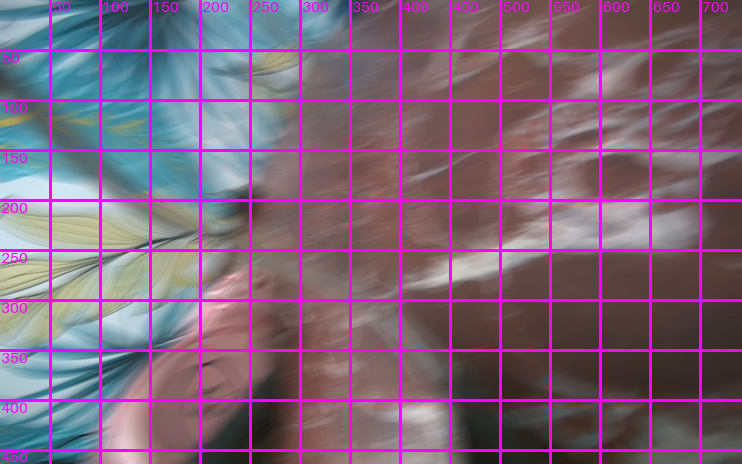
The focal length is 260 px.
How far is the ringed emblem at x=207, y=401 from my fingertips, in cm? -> About 16.2 cm.
